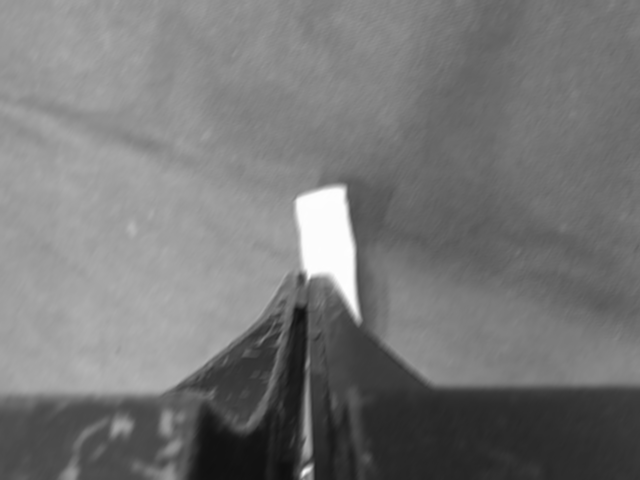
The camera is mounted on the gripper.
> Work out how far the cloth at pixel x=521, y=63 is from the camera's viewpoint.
0.130 m or so.
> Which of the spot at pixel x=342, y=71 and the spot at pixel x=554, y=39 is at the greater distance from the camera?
The spot at pixel x=342, y=71 sits farther back.
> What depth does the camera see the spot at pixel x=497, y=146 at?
Depth: 0.140 m.
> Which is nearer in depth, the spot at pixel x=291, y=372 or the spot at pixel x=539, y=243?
The spot at pixel x=291, y=372 is closer.
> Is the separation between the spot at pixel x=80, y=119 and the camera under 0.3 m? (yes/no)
yes
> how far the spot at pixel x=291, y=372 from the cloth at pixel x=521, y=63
Just about 0.087 m.
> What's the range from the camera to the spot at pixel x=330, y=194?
About 0.162 m from the camera.
